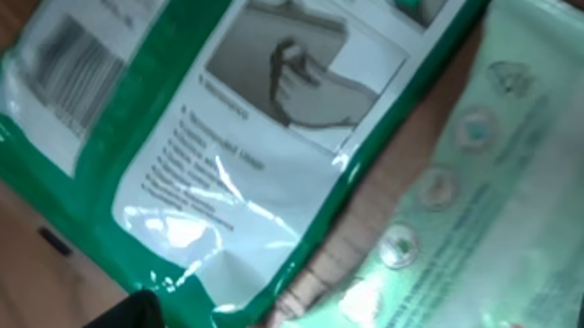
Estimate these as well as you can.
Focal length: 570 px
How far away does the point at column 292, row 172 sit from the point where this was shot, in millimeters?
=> 176 mm
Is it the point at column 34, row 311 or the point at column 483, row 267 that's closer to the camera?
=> the point at column 483, row 267
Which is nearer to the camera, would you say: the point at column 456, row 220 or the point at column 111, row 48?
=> the point at column 456, row 220
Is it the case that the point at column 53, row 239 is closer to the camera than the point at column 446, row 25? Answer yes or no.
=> no
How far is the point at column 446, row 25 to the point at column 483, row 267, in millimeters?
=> 70 mm
